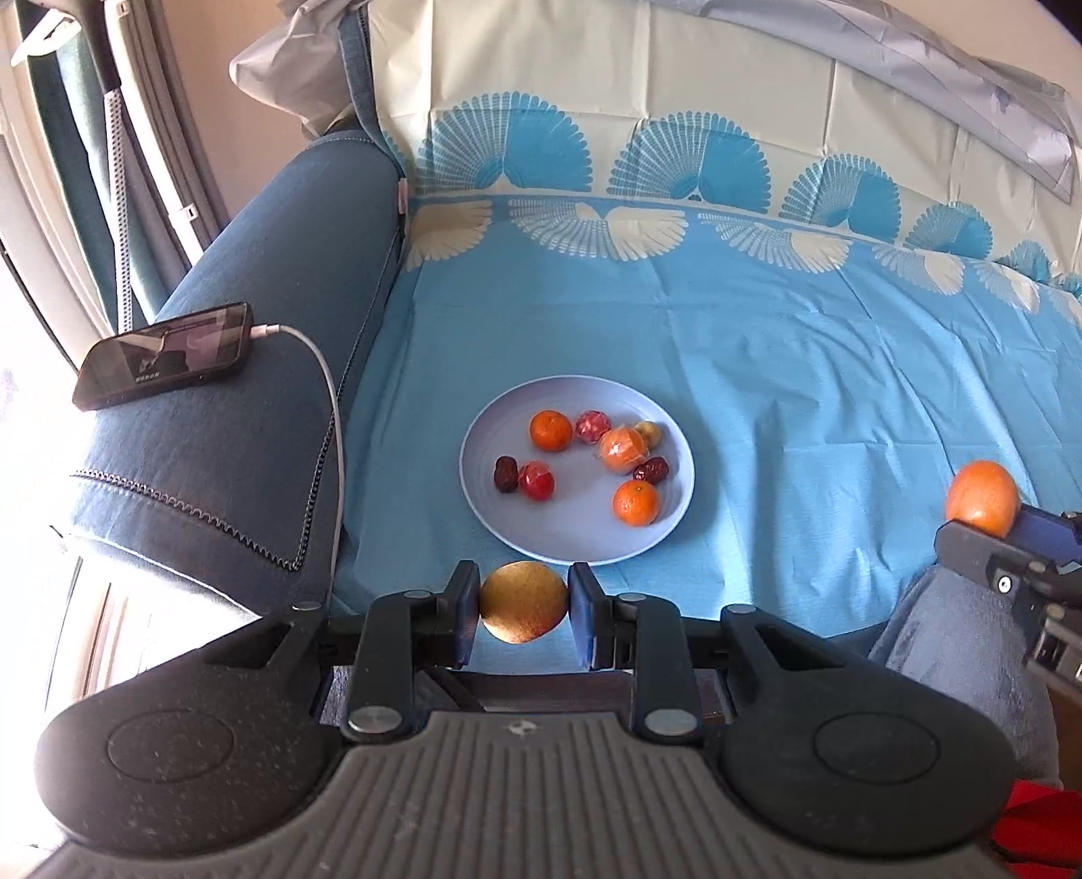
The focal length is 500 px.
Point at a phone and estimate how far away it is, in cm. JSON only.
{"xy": [201, 346], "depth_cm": 31.2}
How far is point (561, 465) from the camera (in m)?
0.441
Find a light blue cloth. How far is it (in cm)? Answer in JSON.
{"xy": [832, 398], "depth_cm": 48.9}
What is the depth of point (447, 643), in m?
0.099
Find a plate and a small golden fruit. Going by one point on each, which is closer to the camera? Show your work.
Plate: at (576, 526), depth ≈ 40.4 cm
Small golden fruit: at (524, 596), depth ≈ 13.2 cm
Compare the depths: 13.2 < 40.4
Answer: small golden fruit
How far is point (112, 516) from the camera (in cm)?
23.4
